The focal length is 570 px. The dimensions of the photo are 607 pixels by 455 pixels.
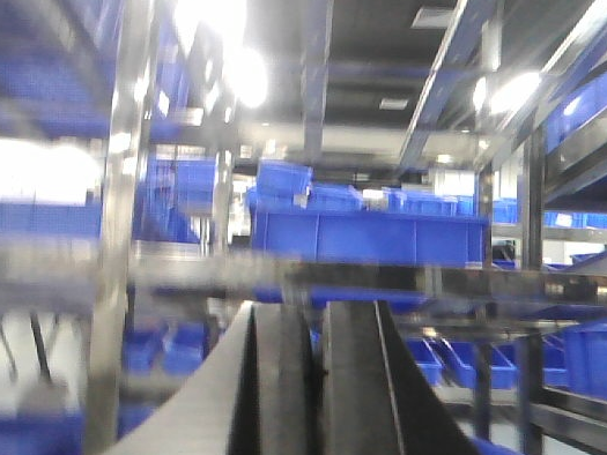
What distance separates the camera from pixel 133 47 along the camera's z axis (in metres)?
0.769

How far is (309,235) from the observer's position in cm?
117.3

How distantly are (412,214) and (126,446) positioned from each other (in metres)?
1.054

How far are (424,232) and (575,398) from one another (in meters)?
0.496

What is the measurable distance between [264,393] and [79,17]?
1.034 meters

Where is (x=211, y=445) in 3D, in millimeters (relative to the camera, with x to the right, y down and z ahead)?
(-11, 26, 71)

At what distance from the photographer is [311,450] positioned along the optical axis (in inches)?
3.16

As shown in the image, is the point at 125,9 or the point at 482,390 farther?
the point at 482,390

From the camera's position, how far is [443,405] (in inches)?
3.41

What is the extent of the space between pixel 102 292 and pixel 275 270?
22.2cm

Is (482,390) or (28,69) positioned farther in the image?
(482,390)

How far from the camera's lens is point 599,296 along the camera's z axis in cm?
72.4

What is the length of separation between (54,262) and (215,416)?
2.403ft

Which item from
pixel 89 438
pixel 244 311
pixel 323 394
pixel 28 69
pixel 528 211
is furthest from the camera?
pixel 528 211

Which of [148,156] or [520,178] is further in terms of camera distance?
[520,178]

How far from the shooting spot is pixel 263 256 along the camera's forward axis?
2.428 feet

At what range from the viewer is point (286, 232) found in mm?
1175

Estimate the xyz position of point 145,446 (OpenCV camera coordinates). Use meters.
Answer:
(-0.019, 0.027, 0.073)

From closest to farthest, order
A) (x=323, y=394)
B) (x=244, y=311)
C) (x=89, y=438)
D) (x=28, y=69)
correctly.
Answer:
(x=323, y=394)
(x=244, y=311)
(x=89, y=438)
(x=28, y=69)

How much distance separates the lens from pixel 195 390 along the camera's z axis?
0.085 meters

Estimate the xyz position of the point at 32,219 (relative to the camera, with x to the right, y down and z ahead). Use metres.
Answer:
(-0.516, -0.015, 1.108)

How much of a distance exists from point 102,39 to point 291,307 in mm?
1057

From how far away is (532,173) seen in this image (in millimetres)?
1265
